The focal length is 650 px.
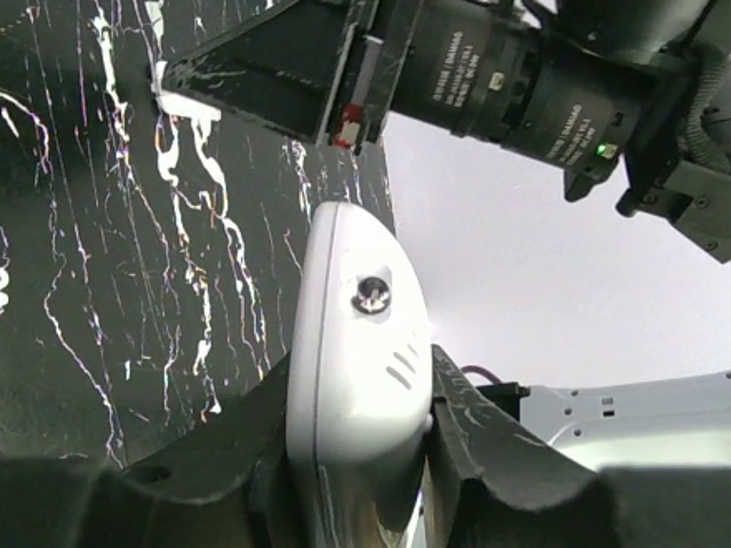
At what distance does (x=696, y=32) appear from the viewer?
0.831 ft

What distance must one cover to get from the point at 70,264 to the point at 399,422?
8.57 inches

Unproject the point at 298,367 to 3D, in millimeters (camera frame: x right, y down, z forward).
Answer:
(-9, 12, 87)

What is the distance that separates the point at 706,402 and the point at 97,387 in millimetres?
390

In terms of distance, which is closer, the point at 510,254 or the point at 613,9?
the point at 613,9

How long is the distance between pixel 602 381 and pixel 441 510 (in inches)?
30.66

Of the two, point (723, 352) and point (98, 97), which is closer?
point (98, 97)

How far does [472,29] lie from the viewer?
270 millimetres

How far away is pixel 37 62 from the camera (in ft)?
0.837

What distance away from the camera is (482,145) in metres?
0.780

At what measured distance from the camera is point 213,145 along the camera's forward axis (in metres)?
0.381

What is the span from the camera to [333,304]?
90 mm

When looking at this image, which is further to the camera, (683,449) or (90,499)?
(683,449)

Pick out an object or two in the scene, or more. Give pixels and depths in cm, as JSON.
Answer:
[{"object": "remote", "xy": [361, 316], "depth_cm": 9.0}]

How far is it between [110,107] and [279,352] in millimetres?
205

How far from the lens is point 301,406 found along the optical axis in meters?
0.084

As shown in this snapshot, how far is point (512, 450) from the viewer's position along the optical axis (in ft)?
0.272

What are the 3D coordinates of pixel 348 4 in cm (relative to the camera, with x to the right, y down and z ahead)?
(-0.7, -11.1, 26.5)
